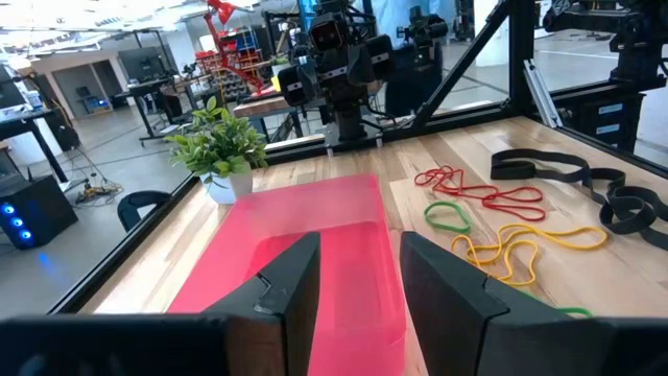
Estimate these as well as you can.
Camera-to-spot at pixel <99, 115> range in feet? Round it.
Approximately 17 ft

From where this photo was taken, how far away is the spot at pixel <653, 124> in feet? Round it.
Approximately 7 ft

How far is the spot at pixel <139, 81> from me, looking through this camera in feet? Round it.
Approximately 15 ft

